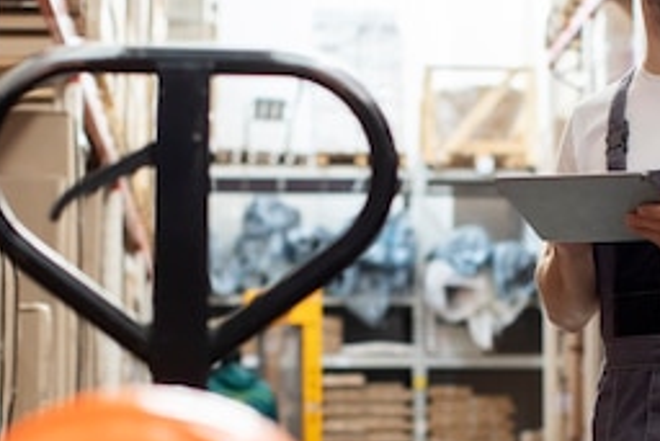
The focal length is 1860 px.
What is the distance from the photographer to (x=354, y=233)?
1.98 m

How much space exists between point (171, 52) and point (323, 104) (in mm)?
14629

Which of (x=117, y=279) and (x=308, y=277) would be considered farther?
(x=117, y=279)

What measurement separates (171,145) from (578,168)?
162 cm

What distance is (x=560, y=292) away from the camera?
332 cm

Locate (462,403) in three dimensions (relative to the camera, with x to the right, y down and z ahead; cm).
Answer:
(116, 160, 1617)

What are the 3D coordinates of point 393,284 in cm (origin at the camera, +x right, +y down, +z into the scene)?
(55, 56, 1620)

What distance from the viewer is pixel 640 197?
2.97 meters

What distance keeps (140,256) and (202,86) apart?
12.1 meters

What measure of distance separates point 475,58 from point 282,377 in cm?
487

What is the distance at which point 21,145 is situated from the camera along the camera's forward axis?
7093mm

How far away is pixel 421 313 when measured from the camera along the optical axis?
16225 millimetres

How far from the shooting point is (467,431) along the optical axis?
16107 millimetres

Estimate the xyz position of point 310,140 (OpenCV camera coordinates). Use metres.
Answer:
(-0.17, -0.70, 16.56)

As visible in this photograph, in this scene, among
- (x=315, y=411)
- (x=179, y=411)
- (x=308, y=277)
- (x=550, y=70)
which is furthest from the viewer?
(x=315, y=411)

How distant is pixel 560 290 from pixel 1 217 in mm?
1576

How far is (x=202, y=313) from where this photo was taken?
73.3 inches

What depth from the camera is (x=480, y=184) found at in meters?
17.0

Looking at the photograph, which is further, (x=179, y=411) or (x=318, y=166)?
(x=318, y=166)

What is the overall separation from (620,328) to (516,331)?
1393 cm

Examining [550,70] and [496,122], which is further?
[496,122]

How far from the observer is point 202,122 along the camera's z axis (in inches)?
75.7

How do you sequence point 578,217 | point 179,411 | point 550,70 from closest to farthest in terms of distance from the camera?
1. point 179,411
2. point 578,217
3. point 550,70
